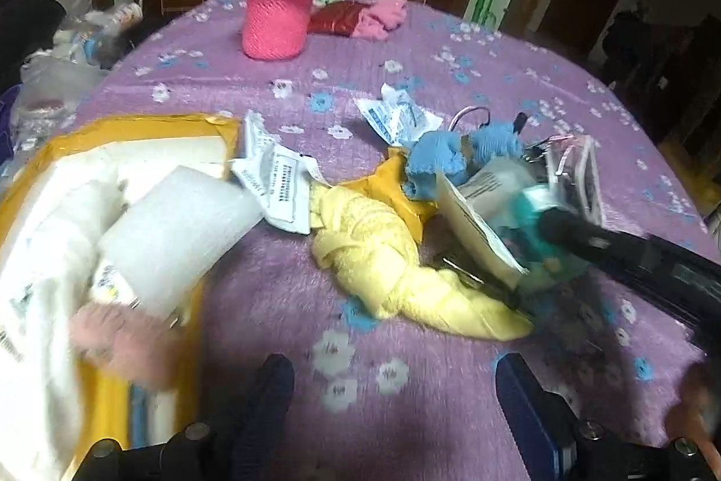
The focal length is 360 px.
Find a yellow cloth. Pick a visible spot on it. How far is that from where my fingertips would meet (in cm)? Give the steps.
Where the fingertips would meet: pixel (393, 359), depth ~ 13.1 cm
Yellow cloth: pixel (395, 267), depth ~ 18.2 cm
Ahead = object depth - fingertip depth = 18.2 - 13.1 = 5.1 cm
Right of the fingertips ~ 0.1 cm
Down from the fingertips ~ -3.4 cm
Straight-line distance = sqrt(ahead**2 + right**2 + down**2) = sqrt(5.1**2 + 0.1**2 + (-3.4)**2) = 6.1 cm
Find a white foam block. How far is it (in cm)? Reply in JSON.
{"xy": [176, 233], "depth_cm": 12.6}
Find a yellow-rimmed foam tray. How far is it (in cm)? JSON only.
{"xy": [106, 406], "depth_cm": 10.8}
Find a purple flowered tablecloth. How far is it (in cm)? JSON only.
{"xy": [424, 464], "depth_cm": 16.1}
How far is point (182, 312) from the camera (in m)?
0.13
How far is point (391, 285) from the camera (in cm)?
18.3
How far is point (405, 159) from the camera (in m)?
0.24
